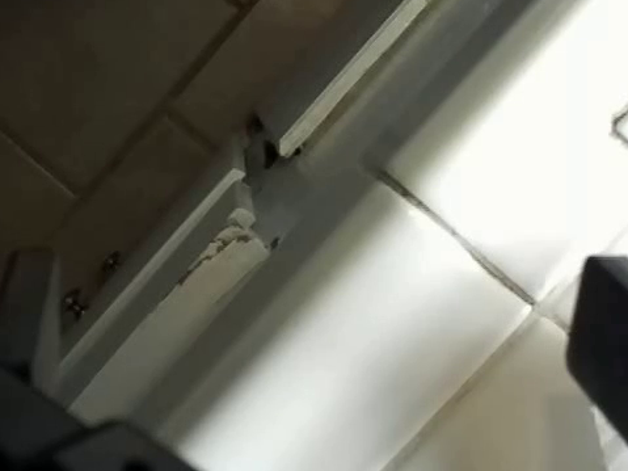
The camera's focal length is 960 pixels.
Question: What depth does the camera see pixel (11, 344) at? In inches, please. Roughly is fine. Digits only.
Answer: 5

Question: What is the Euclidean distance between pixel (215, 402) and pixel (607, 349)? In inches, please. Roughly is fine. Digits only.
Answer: 7

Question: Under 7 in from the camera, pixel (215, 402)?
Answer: no

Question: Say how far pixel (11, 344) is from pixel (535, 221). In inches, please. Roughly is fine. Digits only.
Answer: 9

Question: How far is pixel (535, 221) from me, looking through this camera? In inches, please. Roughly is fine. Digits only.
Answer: 13

